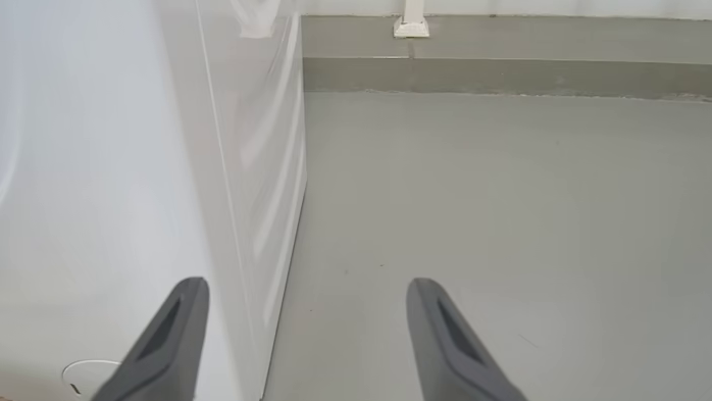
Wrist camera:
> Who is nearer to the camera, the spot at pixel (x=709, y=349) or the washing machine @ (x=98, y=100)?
the washing machine @ (x=98, y=100)
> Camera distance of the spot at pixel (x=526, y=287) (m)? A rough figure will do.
The depth is 0.66 meters.
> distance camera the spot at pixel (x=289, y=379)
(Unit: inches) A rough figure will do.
It's 21 inches away.
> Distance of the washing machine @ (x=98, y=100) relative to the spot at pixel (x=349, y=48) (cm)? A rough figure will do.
I'd say 90 centimeters.
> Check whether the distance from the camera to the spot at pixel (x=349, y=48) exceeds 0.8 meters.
yep
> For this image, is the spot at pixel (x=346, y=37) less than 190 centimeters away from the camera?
yep
